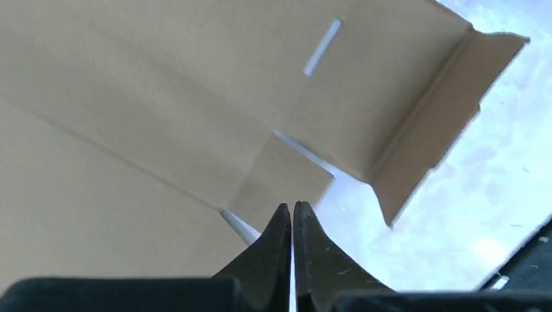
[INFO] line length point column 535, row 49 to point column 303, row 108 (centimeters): 12
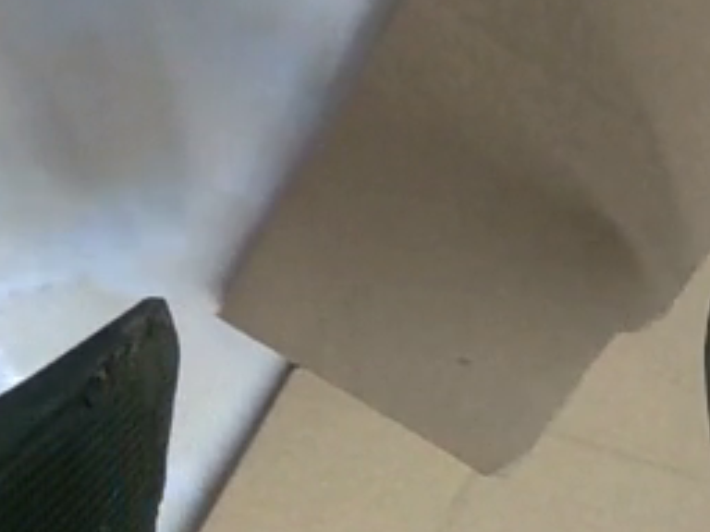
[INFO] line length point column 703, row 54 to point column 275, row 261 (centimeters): 7
